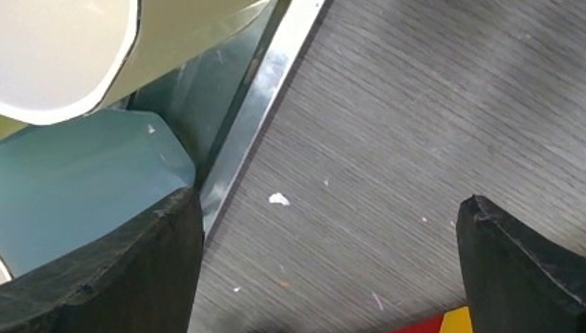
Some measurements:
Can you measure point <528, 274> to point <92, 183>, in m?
0.175 meters
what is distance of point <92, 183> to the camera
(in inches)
9.0 inches
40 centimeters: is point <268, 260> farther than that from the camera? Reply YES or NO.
NO
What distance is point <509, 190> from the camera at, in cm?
22.7 centimeters
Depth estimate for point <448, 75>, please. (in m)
0.220 meters
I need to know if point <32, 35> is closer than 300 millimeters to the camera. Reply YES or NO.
YES
